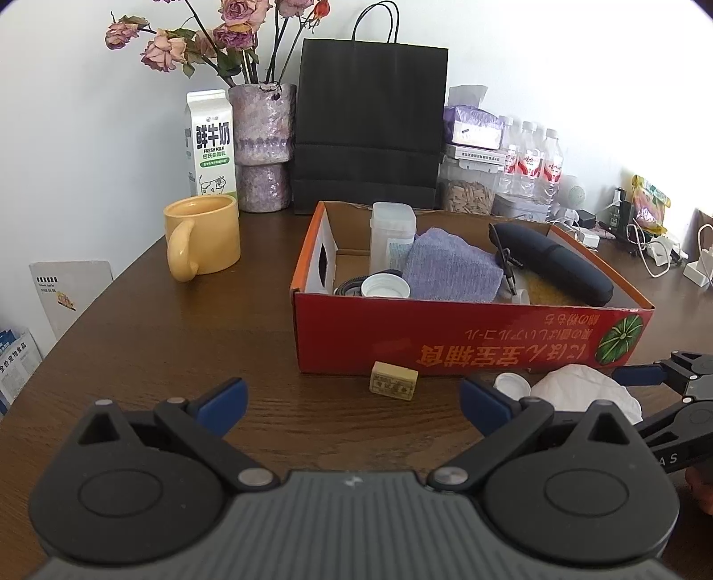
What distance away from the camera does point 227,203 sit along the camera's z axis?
40.2 cm

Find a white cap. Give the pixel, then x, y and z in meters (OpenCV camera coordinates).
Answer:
(513, 386), at (0.122, 0.068, 0.229)

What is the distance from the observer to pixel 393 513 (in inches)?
1.91

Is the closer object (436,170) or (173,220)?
(173,220)

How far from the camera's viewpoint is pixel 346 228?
0.42 metres

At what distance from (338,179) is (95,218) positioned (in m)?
0.67

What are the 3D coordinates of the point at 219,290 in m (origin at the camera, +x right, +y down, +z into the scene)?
(-0.149, -0.008, 0.347)

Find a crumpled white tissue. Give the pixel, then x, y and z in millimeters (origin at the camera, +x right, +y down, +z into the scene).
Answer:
[579, 393], at (183, 77, 216)

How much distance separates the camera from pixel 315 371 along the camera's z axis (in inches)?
9.62

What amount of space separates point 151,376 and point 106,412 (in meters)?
0.18

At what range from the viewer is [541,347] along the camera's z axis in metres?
0.23

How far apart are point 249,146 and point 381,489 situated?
1.892 feet

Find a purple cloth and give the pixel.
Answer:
[450, 263]

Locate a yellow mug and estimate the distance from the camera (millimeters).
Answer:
[201,237], 348 millimeters

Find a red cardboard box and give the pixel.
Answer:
(446, 344)

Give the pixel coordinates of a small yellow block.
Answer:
(393,379)

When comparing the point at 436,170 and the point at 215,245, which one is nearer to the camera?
the point at 215,245

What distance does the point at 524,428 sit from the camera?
0.07 meters

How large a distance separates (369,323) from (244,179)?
472mm

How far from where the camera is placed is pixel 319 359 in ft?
0.78

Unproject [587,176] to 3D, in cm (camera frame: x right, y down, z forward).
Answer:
(59.6, -31.0, 65.6)

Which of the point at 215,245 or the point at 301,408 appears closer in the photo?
the point at 301,408

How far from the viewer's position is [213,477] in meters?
0.06
